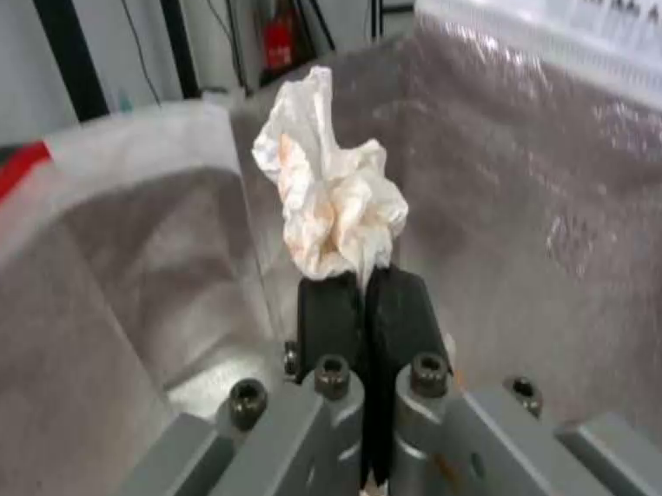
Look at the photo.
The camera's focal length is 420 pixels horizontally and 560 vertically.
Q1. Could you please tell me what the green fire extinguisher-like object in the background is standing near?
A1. The object in the background is actually red, not green, and it is near some dark poles and cables.

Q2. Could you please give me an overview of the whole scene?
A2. A gripper with black fingertips and grey metal parts holds a crumpled, stained white piece of tissue or paper. Behind it are shiny, greyish-brown plastic-like surfaces, with a white area bearing dark print at the upper right. Dark poles, cables and a red object can be seen in the background.

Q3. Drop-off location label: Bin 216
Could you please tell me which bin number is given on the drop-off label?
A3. Bin 216

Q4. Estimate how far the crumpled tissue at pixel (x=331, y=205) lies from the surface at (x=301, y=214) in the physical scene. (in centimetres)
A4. 1.0 centimeters

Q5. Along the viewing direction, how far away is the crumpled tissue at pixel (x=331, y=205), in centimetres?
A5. 12.6 centimeters

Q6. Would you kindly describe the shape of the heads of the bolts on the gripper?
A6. Round, with a socket in the top.

